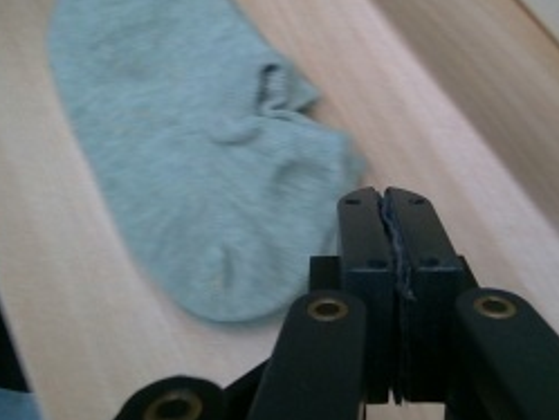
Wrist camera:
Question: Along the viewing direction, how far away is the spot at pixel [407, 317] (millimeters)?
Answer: roughly 64 mm

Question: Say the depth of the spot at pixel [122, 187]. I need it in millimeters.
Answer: roughly 189 mm

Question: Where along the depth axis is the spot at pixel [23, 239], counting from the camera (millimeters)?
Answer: roughly 193 mm

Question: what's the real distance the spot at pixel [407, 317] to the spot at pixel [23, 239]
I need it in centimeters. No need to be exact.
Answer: roughly 17 cm

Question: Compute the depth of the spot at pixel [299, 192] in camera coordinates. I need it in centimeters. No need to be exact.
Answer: roughly 17 cm

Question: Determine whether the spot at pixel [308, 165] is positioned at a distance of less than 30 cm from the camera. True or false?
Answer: true

